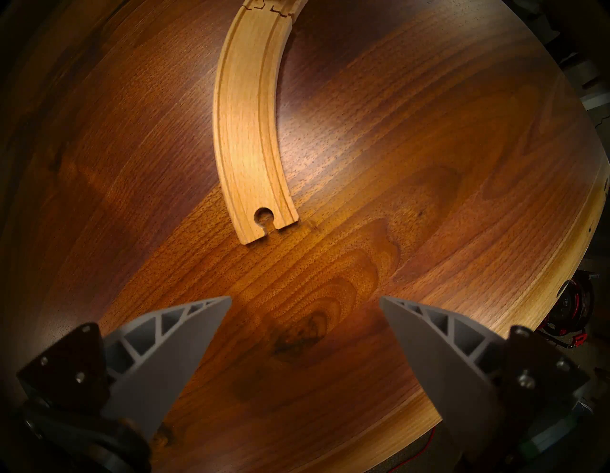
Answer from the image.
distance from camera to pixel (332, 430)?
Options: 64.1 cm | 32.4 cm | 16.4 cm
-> 16.4 cm
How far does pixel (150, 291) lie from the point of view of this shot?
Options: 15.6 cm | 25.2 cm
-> 15.6 cm
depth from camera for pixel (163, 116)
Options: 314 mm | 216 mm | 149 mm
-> 149 mm
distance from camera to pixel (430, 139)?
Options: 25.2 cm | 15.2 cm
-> 15.2 cm
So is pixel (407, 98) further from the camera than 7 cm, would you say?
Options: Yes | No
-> Yes
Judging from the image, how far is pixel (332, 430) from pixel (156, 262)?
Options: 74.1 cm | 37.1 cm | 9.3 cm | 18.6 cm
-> 18.6 cm
